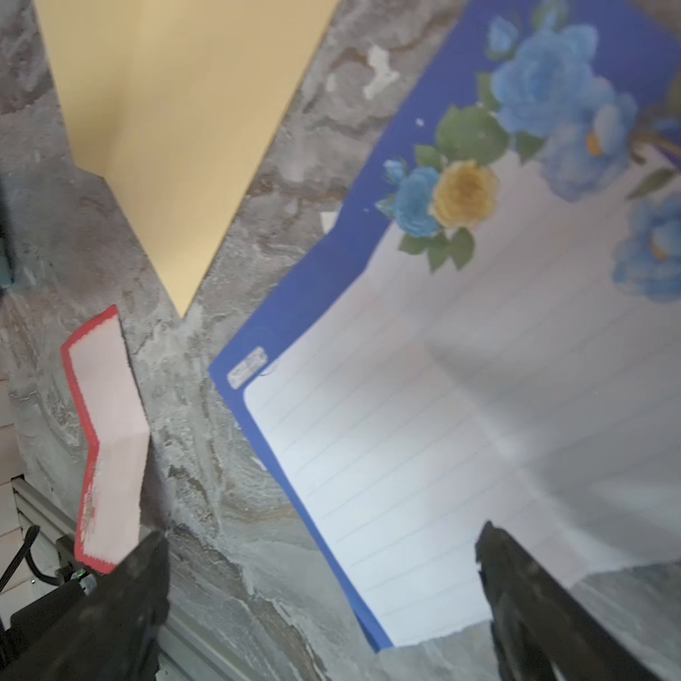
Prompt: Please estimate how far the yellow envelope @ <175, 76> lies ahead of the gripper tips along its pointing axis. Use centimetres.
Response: Something like 15.2cm.

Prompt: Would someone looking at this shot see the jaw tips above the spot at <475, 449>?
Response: No.

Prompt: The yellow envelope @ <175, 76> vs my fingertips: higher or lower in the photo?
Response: In the photo, the yellow envelope @ <175, 76> appears higher than the fingertips.

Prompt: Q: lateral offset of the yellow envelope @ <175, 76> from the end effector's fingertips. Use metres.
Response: 0.076m to the left, more or less.

